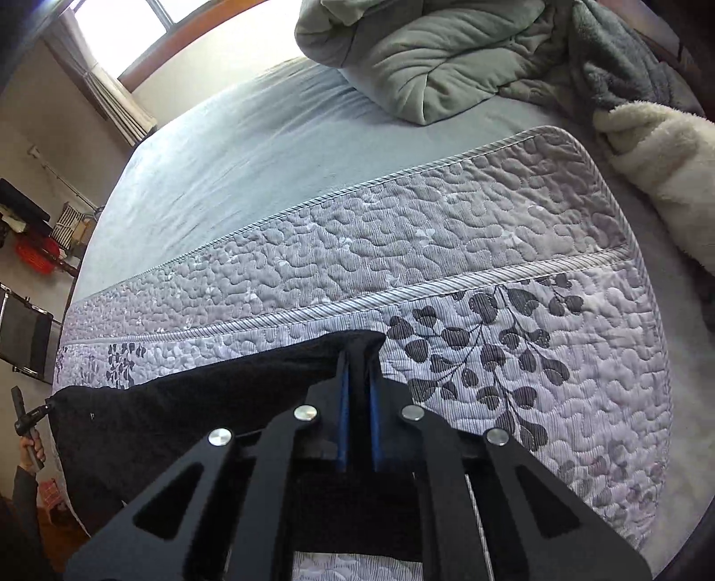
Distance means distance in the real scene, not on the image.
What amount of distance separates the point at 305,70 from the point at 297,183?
590mm

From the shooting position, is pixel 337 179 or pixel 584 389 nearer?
pixel 584 389

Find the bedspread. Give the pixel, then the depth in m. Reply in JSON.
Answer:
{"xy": [492, 277], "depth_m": 0.235}

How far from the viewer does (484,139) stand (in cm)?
30.2

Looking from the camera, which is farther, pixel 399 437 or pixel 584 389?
pixel 584 389

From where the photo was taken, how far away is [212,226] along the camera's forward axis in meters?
0.432

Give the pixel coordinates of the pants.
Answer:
(201,403)

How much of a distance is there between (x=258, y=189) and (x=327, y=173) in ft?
0.450

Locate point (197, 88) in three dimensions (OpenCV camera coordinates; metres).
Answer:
(-1.005, -1.269, 1.150)

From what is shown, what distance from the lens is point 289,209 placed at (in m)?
0.365

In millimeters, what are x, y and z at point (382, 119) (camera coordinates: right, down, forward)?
(41, -290, 400)

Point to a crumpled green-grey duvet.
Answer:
(425, 49)

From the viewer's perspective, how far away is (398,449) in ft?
0.220

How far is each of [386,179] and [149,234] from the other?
1.965ft

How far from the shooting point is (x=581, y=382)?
173mm

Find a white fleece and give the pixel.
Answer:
(662, 152)

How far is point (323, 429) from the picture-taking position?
0.075 m

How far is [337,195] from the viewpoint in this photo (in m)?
0.341

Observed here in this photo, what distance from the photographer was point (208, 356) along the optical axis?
1.024 feet

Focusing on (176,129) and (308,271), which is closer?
(308,271)

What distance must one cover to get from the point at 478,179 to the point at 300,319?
257mm
